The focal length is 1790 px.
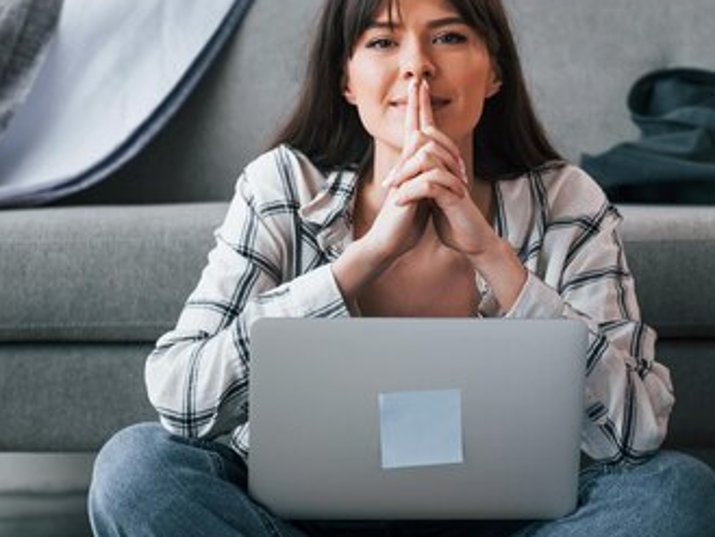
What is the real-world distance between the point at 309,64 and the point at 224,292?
0.27m

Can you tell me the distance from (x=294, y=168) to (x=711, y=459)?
52.7 inches

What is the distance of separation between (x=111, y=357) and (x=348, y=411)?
0.73m

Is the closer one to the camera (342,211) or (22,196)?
(342,211)

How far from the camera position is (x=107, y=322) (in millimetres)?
2178

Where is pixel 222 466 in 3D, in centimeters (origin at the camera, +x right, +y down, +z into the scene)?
(-12, 18, 166)

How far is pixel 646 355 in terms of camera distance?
1.70 metres

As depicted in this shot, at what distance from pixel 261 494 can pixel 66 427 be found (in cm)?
67

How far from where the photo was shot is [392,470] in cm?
154

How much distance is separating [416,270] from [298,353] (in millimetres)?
257

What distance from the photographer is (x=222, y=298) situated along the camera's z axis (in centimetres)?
171

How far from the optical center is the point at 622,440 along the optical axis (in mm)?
1628

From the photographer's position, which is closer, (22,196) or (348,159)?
(348,159)

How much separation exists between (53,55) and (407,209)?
46.6 inches

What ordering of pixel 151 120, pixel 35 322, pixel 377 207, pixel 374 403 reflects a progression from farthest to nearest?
1. pixel 151 120
2. pixel 35 322
3. pixel 377 207
4. pixel 374 403

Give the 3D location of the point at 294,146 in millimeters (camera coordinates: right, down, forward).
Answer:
(-65, -125, 1844)

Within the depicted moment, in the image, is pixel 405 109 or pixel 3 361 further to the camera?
pixel 3 361

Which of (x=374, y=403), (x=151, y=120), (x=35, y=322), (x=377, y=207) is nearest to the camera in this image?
(x=374, y=403)

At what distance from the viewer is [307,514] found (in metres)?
1.58

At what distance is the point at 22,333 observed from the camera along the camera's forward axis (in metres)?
2.19

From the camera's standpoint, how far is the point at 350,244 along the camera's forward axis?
67.6 inches

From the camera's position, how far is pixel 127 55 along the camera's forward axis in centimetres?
266

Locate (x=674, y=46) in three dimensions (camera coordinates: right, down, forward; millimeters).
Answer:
(483, -338, 2707)
